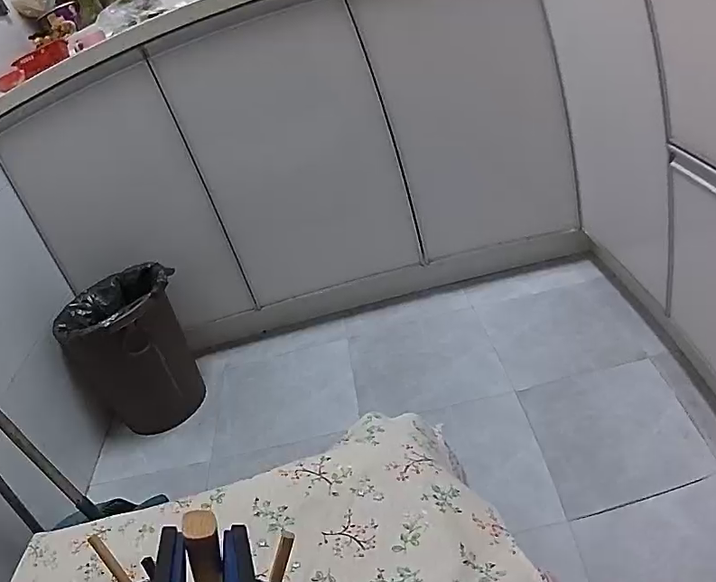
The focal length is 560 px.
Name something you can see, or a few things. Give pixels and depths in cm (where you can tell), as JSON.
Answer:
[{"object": "floral cloth", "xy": [395, 581], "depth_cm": 43.5}, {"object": "thick wooden utensil handle", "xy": [203, 567]}]

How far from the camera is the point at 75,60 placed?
945mm

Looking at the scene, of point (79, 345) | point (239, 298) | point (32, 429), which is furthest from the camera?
point (239, 298)

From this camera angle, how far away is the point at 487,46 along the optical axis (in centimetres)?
106.0

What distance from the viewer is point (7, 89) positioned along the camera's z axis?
39.06 inches

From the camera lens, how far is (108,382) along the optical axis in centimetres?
104.5

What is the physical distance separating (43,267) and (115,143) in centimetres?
32.6

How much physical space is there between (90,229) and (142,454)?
0.52 meters

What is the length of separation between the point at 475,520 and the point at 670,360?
27.59 inches

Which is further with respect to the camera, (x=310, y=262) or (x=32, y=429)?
(x=310, y=262)

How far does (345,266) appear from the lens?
1269 millimetres

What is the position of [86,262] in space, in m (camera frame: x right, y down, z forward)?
(-0.613, -0.083, 1.173)

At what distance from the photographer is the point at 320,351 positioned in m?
1.24

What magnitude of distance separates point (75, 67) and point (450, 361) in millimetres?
949

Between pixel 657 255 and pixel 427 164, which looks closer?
pixel 657 255

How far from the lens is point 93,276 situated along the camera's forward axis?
1195 mm

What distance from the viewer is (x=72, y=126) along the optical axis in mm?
1021

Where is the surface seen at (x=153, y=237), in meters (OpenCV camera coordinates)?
(-0.440, -0.128, 1.169)
